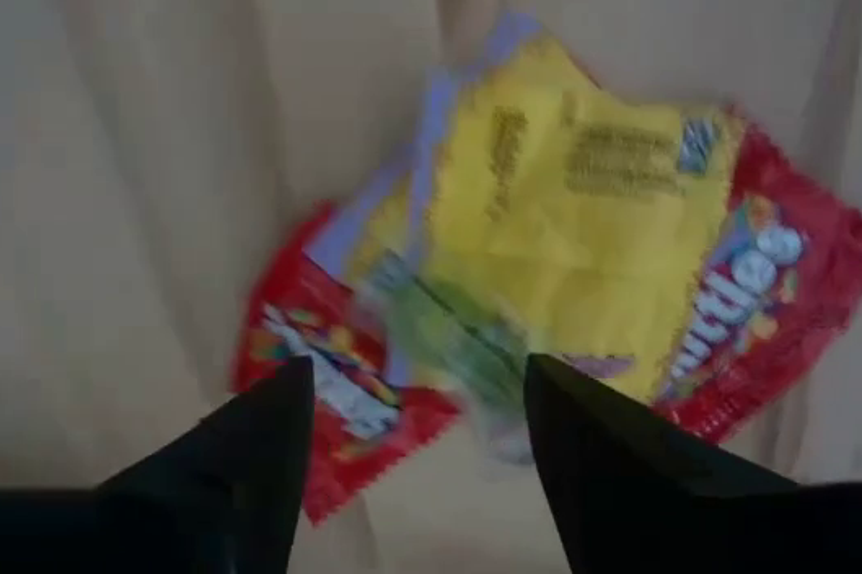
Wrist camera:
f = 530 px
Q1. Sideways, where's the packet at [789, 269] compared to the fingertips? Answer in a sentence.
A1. The left/right displacement of the packet at [789, 269] relative to the tool tip is 0.097 m to the right.

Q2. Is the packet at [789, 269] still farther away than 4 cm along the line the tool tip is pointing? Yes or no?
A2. no

